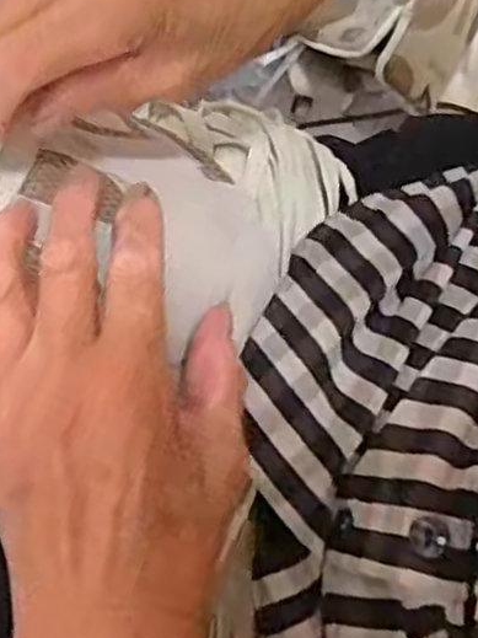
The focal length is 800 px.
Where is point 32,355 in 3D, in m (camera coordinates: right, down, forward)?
(-0.062, 0.011, 0.240)

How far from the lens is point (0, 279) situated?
0.806 feet

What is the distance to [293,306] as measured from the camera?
302 mm

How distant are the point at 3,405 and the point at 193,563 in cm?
7.2

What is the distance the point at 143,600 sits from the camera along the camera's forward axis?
239 mm

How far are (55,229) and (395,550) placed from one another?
0.143 metres

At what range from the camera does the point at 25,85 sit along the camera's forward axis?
23.9 centimetres

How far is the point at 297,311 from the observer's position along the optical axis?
0.986 feet

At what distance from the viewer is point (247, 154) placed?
33.9 centimetres

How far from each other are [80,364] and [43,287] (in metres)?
0.029

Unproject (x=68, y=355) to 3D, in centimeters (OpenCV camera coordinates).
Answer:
(-5.1, 1.0, 23.7)

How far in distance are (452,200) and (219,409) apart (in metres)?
0.124

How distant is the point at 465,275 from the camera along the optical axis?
12.27 inches

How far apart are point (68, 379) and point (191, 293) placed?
7.8 centimetres

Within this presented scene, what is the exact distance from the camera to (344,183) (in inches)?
13.64

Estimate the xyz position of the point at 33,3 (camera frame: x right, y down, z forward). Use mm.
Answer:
(-64, -99, 235)

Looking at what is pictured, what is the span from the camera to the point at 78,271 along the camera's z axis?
0.808 feet

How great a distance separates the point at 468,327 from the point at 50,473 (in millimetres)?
149

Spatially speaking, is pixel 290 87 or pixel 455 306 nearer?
pixel 455 306
